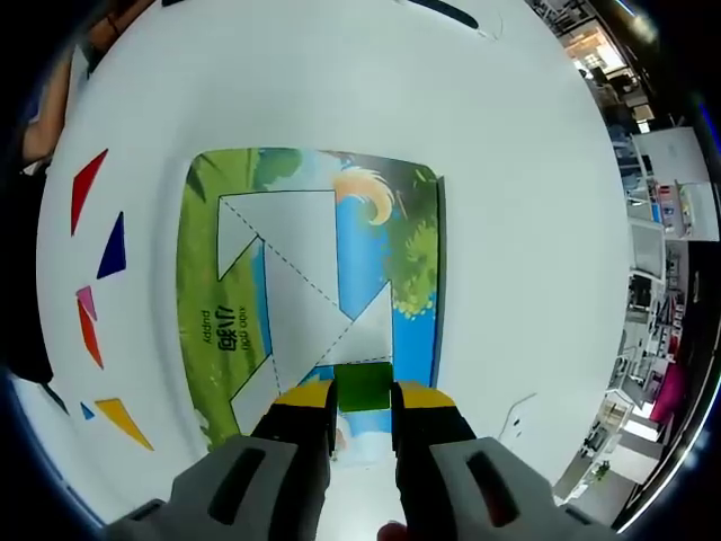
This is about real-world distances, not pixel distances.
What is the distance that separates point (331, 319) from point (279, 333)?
0.093ft

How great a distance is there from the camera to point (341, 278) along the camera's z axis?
0.123 meters

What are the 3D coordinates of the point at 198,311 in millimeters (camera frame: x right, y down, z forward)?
(-87, 21, 103)

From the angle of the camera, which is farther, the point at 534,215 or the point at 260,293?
the point at 534,215

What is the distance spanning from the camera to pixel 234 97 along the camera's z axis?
0.390 ft

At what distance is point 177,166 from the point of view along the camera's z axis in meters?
0.097

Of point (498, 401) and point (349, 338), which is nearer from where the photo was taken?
point (349, 338)

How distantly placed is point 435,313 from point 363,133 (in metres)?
0.128

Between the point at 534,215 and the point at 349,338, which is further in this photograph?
the point at 534,215

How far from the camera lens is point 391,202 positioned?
0.129 meters

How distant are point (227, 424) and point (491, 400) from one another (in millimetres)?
230

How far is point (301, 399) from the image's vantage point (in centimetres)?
8.2

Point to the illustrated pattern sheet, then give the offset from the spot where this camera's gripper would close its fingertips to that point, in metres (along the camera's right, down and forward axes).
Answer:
(203, 282), offset (-0.095, -0.050, -0.023)

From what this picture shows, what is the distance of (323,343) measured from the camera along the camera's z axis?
0.121 m

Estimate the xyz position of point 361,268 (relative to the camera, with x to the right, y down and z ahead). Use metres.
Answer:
(-0.001, -0.002, 0.125)

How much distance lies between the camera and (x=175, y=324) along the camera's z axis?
0.324 ft

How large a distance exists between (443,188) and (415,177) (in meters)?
0.020

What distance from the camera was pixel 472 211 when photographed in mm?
169
